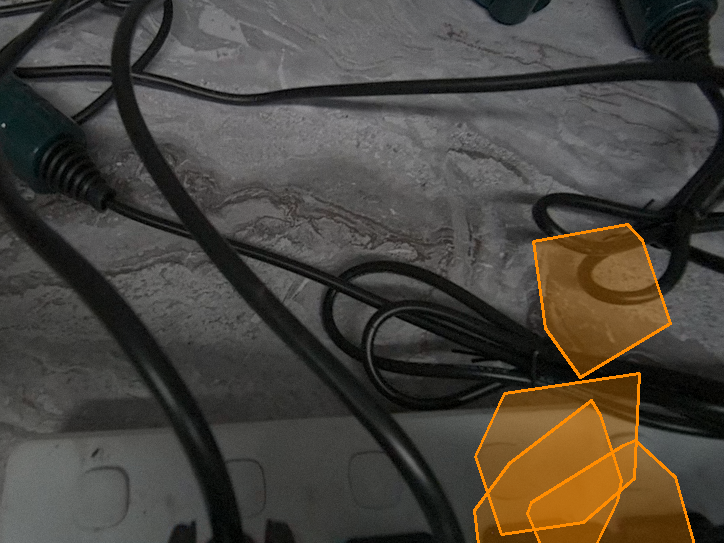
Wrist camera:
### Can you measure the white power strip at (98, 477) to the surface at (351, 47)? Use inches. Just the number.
9.7

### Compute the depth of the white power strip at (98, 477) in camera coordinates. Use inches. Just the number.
4.7

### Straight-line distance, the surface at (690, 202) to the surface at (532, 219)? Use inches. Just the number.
2.3

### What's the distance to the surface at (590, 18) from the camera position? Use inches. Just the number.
13.2

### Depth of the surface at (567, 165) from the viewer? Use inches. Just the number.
10.7

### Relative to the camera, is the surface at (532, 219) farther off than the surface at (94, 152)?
yes

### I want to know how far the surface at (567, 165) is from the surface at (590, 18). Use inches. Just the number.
4.6

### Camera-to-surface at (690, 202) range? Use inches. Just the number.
9.6

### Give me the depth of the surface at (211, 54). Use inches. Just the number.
9.7

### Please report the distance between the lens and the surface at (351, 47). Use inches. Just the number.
10.9

